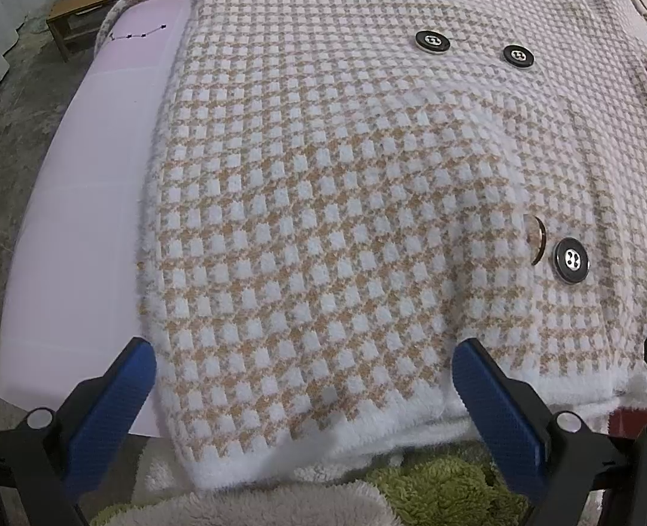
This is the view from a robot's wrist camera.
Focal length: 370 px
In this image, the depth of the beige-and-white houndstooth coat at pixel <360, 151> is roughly 17.5 cm.
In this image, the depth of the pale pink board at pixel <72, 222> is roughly 18.1 cm.
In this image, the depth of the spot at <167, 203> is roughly 17.1 cm.
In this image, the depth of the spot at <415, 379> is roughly 16.1 cm.
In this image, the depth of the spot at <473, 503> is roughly 12.7 cm.
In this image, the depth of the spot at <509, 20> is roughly 28.3 cm.
